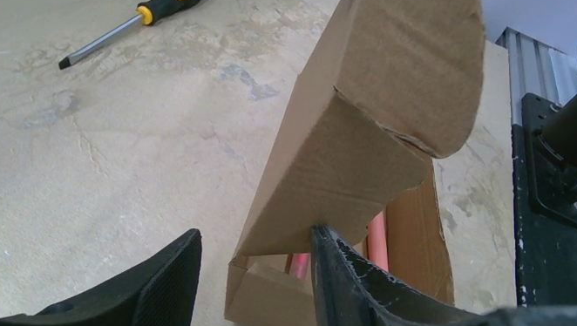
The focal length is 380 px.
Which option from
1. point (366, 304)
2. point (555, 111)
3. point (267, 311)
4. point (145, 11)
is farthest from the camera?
point (555, 111)

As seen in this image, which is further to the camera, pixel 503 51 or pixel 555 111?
pixel 503 51

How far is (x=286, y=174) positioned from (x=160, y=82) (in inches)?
8.99

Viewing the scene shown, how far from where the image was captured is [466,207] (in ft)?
1.04

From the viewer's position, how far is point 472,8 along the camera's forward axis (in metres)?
0.10

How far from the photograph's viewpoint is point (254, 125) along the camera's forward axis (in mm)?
313

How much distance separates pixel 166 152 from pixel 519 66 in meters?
0.51

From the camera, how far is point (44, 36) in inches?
12.39

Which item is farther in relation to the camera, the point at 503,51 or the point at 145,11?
the point at 503,51

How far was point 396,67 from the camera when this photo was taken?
10.1 cm

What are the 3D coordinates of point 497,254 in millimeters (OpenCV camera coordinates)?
(162, 71, 290)

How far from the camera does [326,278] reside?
0.399ft

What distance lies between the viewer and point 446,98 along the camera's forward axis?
0.10m

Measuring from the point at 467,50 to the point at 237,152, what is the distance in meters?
0.21

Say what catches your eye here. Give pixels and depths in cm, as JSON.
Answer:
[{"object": "black-and-yellow handle", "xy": [140, 11], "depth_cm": 35.2}]

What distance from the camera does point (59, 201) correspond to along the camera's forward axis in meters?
0.22

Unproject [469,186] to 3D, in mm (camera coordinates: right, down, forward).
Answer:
(162, 21, 336)

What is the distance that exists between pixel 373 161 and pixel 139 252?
15.6 centimetres
